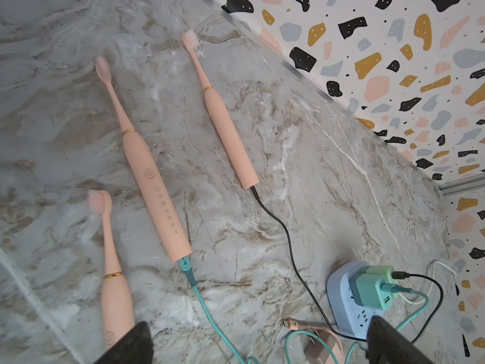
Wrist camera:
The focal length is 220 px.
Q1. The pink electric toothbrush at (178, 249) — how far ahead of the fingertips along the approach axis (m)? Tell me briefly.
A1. 0.125 m.

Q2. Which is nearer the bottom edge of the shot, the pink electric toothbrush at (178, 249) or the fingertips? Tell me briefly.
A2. The fingertips are closer to the bottom edge than the pink electric toothbrush at (178, 249).

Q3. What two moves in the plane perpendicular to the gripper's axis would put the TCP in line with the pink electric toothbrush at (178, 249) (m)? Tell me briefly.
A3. Shift 0.080 m left and 0.056 m down.

